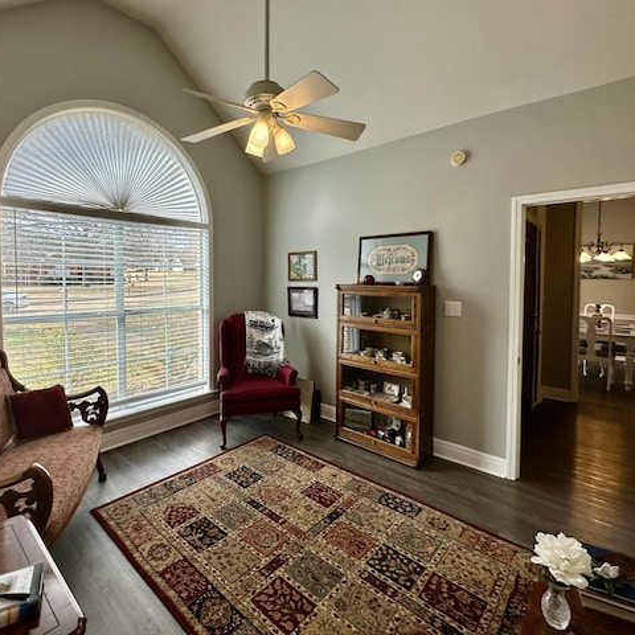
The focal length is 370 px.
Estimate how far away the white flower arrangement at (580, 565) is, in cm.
103.3
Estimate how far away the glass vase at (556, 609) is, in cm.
108.0
